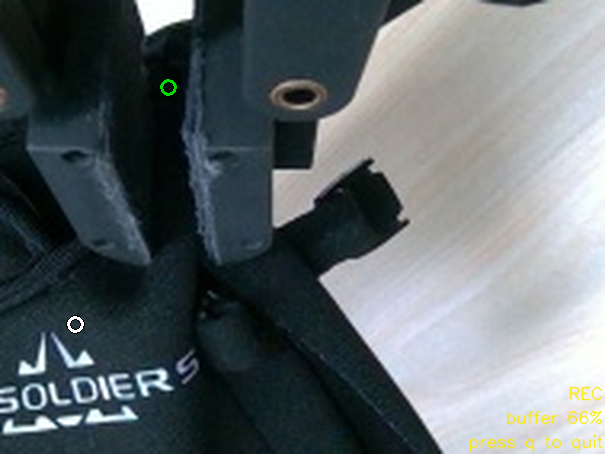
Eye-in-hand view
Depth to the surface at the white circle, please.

I'd estimate 10.5 centimetres.

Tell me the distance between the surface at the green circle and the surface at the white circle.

About 3.9 centimetres.

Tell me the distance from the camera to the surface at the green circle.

Maybe 9.7 centimetres.

